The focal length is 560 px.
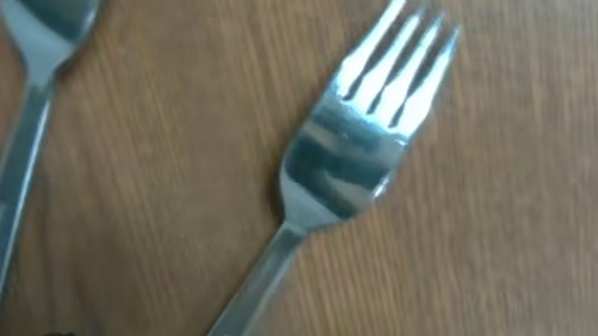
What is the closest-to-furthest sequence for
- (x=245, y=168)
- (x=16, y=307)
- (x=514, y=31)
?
1. (x=514, y=31)
2. (x=245, y=168)
3. (x=16, y=307)

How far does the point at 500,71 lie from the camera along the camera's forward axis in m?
0.145

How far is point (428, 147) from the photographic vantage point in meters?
0.153

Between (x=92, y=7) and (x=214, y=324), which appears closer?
(x=92, y=7)

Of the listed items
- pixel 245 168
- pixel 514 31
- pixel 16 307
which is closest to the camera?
pixel 514 31

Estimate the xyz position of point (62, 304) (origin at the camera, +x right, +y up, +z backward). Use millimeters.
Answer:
(-75, -44, -187)

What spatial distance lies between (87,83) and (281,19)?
6.0cm

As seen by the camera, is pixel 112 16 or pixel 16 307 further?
pixel 16 307

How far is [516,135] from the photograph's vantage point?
0.486 ft

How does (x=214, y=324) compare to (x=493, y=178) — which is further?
(x=214, y=324)

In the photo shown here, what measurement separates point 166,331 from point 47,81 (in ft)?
0.277

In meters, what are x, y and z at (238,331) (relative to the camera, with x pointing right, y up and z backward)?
(-0.018, -0.051, -0.178)

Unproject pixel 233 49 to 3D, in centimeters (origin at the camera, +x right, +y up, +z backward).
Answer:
(-1.8, 3.3, -15.5)

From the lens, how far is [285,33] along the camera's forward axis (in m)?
0.152

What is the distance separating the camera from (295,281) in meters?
0.171

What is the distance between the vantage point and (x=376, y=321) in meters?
0.170

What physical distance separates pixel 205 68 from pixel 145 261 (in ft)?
0.208

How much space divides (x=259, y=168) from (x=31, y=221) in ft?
0.247

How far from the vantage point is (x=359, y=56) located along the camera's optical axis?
0.149 metres

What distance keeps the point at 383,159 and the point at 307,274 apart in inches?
1.74

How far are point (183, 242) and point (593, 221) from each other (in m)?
0.120

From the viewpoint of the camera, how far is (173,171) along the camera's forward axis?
168mm

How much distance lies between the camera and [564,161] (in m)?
0.148
